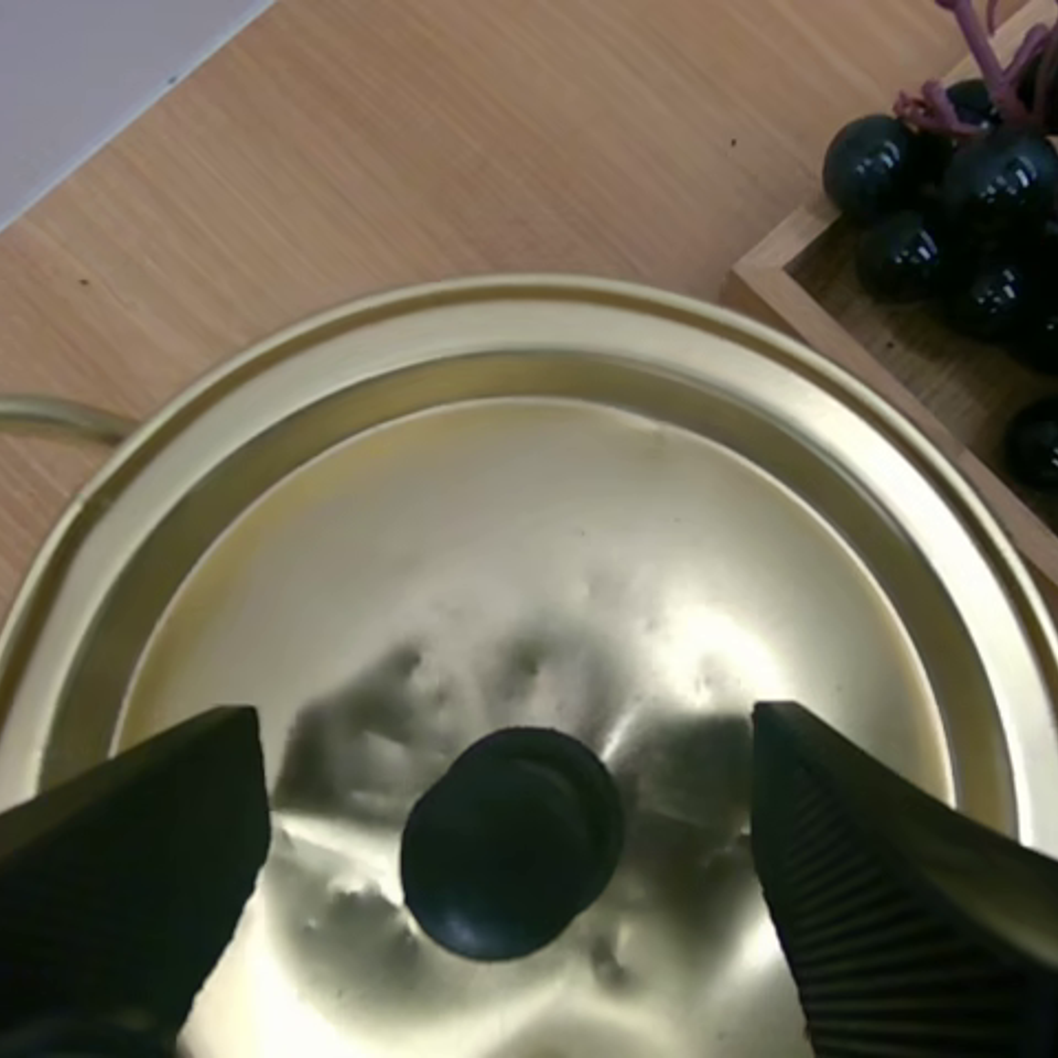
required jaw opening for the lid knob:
24 millimeters
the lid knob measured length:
34 millimeters
